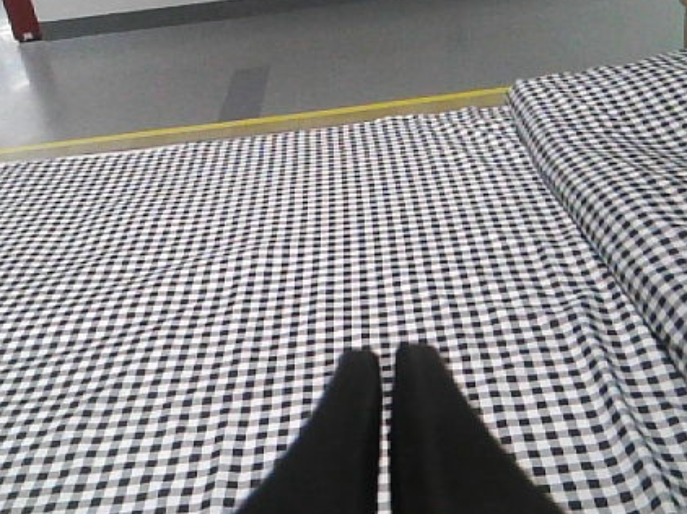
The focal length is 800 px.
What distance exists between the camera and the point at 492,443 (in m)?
0.09

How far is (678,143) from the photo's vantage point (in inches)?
41.89

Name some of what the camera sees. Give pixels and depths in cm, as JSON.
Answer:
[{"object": "grey floor", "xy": [209, 72], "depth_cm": 365.9}]

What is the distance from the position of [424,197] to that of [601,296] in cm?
35.2

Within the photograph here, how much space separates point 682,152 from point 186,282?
26.35 inches

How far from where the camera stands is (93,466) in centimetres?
77.2

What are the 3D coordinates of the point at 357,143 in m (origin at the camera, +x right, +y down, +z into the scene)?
(0.024, -0.198, 1.400)

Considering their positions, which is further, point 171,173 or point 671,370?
point 171,173

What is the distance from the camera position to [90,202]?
133.2 centimetres

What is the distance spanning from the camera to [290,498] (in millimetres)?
82

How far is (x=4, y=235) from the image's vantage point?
4.132 ft

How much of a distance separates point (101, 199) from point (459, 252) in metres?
0.64

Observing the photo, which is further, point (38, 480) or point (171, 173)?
point (171, 173)

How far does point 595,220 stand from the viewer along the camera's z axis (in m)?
0.98

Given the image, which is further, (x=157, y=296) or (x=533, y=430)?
(x=157, y=296)

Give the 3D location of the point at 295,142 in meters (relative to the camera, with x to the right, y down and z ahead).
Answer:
(-0.087, -0.208, 1.456)

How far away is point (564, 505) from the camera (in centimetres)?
65.7

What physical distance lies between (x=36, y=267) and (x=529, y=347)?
0.70 m
